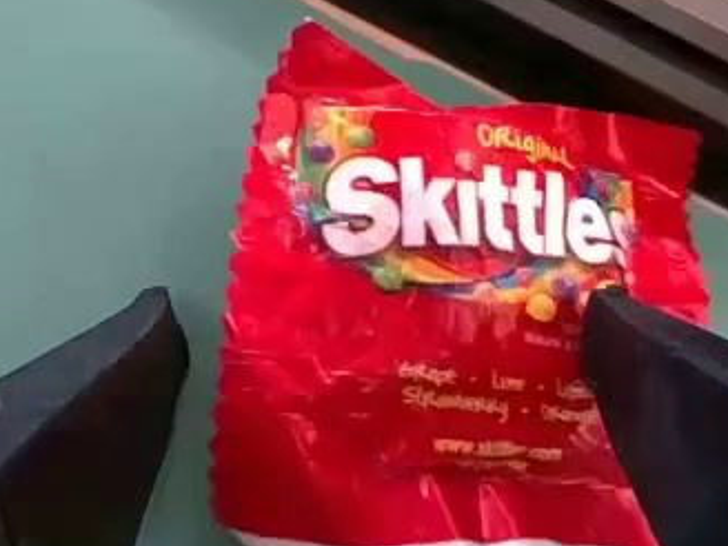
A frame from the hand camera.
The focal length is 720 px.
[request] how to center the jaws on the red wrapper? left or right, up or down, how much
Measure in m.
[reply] right by 0.008 meters / up by 0.015 meters
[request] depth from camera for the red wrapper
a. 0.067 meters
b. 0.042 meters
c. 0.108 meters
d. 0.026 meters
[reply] c.
